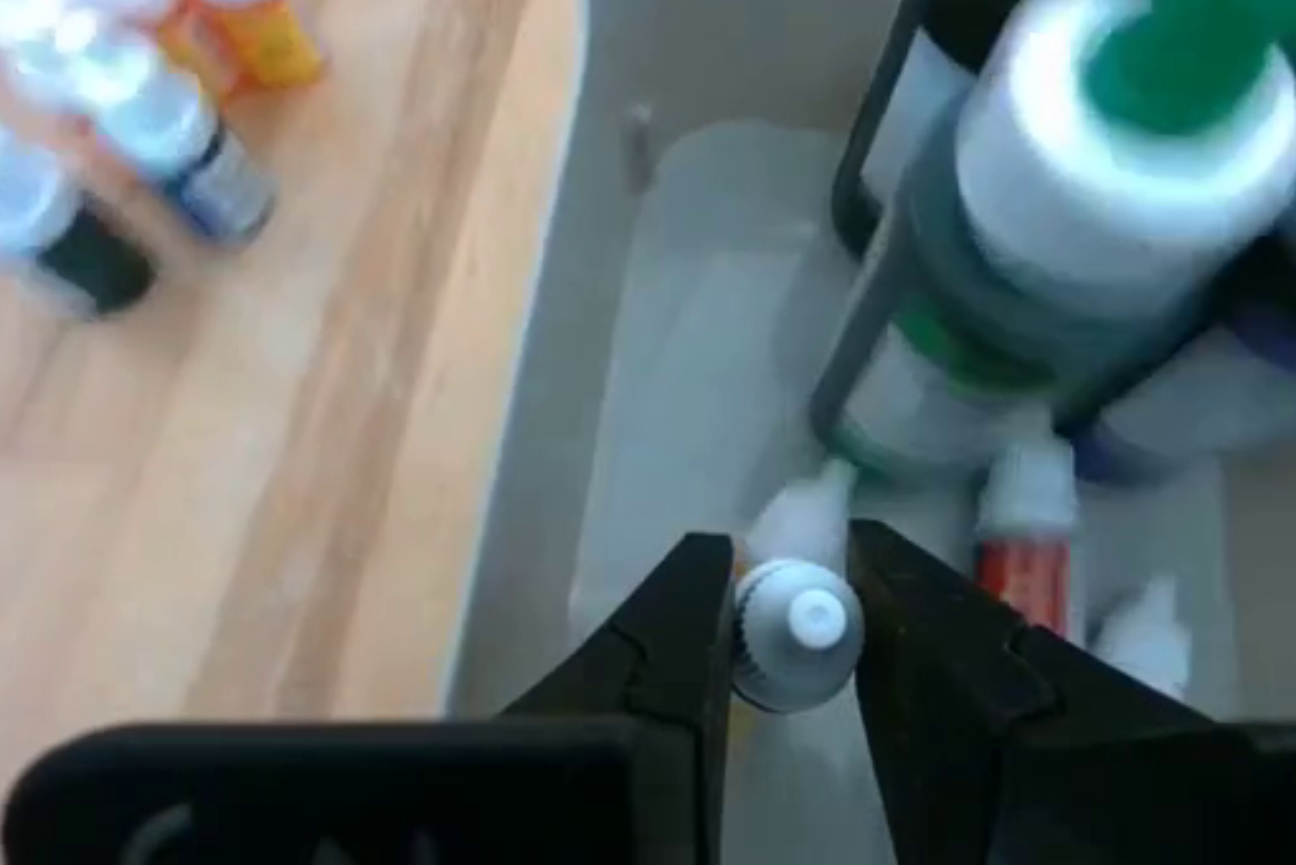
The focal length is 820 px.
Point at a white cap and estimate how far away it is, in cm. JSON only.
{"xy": [797, 610], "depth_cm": 8.6}
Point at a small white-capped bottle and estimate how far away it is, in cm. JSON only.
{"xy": [161, 125], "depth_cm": 14.4}
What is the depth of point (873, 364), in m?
0.110
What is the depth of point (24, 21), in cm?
13.8
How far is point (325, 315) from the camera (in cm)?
16.7
